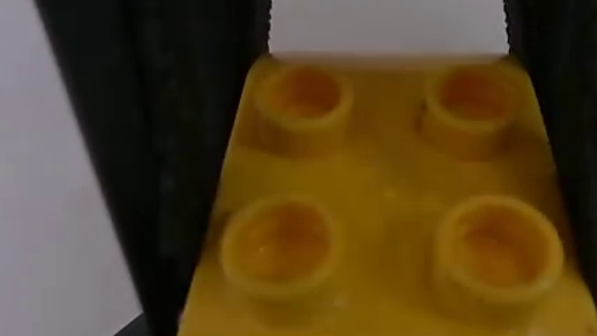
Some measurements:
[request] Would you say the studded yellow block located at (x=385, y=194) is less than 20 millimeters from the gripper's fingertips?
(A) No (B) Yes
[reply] (A)
